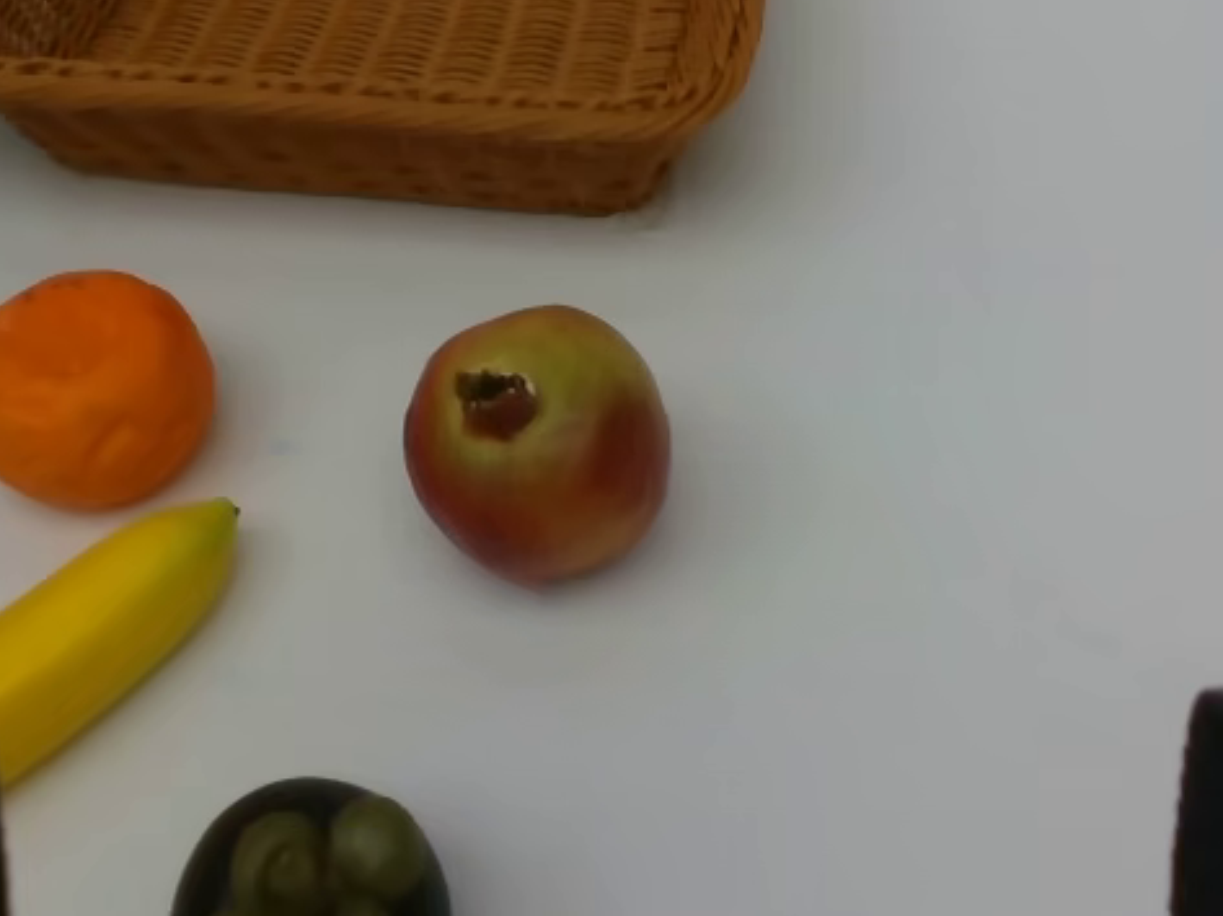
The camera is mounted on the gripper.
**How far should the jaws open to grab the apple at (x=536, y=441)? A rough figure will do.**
Around 7 centimeters, I'd say.

